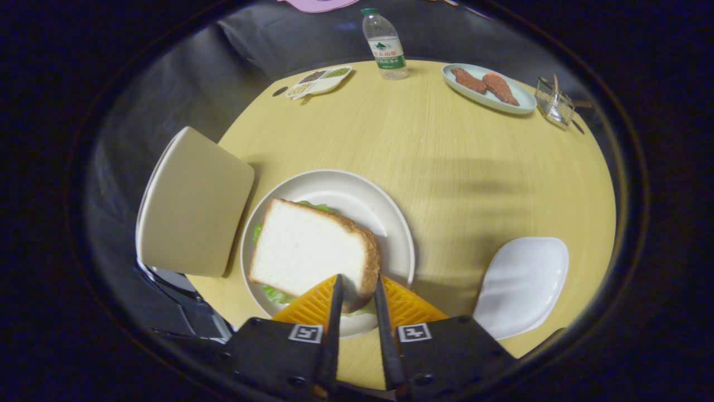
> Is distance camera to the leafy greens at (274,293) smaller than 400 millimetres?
yep
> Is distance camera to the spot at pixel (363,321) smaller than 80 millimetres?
nope
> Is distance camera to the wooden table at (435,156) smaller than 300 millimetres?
yep
